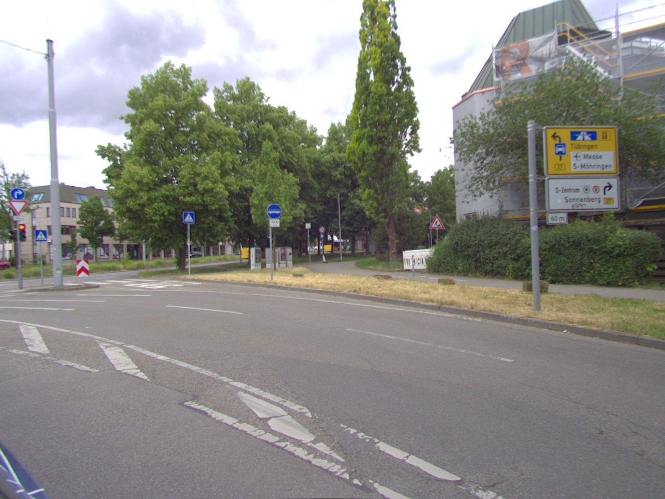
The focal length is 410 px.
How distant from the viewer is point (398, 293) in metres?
11.0

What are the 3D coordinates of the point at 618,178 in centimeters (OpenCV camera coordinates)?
(592, -144, 860)

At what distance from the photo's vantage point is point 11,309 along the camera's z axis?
41.5 feet

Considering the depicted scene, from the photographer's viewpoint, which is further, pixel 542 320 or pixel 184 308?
pixel 184 308

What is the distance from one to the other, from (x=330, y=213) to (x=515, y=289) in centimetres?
3022

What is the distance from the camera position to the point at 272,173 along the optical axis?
23788mm

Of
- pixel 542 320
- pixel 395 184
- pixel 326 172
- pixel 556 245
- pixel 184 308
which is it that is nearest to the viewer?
pixel 542 320

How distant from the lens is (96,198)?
248ft

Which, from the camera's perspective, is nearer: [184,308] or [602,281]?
[184,308]

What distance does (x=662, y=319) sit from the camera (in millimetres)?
6893

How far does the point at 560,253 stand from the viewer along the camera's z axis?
48.7ft

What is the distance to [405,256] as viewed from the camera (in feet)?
74.3

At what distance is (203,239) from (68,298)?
51.1ft

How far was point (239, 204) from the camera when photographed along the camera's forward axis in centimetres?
2969

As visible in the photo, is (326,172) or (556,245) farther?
(326,172)

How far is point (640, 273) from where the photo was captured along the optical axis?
13.3 m

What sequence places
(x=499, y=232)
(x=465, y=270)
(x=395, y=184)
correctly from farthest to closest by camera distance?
(x=395, y=184) → (x=465, y=270) → (x=499, y=232)

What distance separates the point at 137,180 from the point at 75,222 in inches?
2634

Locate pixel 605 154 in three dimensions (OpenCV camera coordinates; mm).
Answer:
(5639, -1922, 8590)

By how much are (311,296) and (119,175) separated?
2039 centimetres

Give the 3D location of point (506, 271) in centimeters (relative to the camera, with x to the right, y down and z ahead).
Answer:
(700, 86, 1673)

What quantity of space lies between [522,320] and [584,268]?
26.1 ft

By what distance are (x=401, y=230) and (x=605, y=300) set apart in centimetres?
1694
